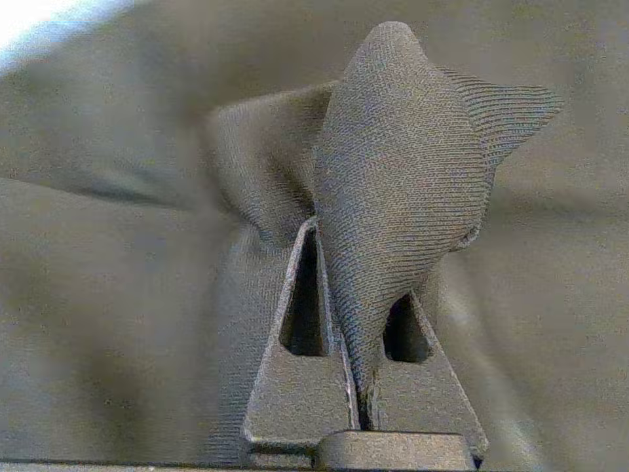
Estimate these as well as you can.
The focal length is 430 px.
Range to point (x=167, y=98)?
9.4 inches

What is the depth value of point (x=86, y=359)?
8.0 inches

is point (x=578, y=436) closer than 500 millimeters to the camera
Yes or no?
yes

